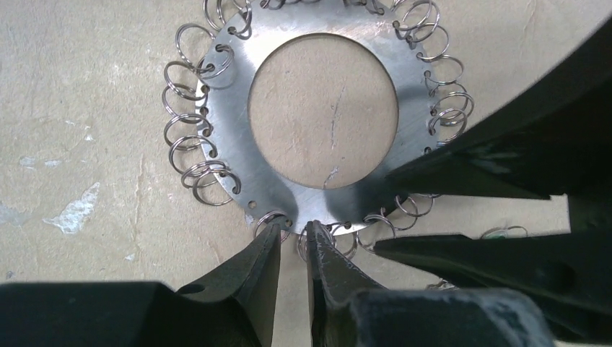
Along the camera's viewing axis, the spot at pixel (490, 232) is 200 millimetres out.
The distance between the lens and the spot at pixel (240, 325) is 61 millimetres.
The depth of the spot at pixel (96, 97) is 155 millimetres.
